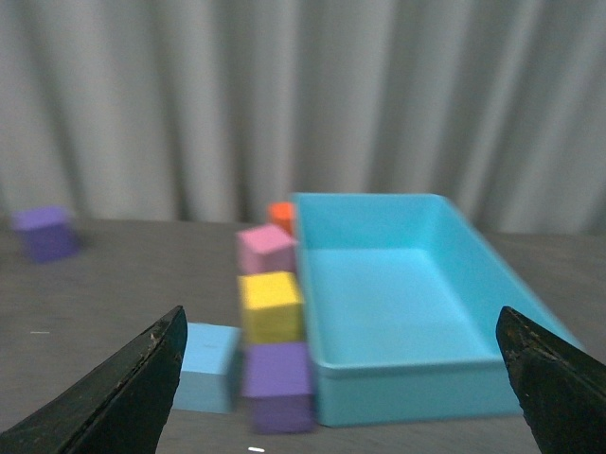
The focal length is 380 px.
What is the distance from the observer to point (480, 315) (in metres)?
0.479

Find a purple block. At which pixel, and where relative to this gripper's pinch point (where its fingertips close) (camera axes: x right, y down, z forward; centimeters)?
(277, 382), offset (-3.1, 11.5, 24.1)

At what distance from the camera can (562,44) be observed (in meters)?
0.589

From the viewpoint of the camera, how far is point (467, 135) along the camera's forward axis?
27.17 inches

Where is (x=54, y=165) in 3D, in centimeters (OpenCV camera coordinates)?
(-42.1, -11.1, 63.2)

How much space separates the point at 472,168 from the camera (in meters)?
0.703

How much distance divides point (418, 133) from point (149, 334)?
66.2cm

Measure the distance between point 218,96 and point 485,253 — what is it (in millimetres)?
448

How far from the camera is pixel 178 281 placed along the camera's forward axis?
0.547 metres

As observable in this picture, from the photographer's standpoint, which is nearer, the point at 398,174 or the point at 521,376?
the point at 521,376

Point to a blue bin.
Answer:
(417, 402)

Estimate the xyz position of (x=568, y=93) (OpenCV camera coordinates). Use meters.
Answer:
(0.429, -0.224, 0.604)

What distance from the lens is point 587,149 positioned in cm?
65.3

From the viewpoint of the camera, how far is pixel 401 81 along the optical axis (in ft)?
2.083

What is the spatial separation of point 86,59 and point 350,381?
0.577m

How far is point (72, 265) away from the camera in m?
0.566

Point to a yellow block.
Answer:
(271,304)

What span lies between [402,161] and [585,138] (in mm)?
307

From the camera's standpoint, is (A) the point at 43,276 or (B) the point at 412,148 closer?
(A) the point at 43,276

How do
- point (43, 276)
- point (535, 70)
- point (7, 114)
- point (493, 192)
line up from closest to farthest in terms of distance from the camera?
point (43, 276) → point (7, 114) → point (535, 70) → point (493, 192)

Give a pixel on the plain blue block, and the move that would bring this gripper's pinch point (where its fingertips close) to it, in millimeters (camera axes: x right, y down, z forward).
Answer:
[206, 378], offset (-98, 115, 251)
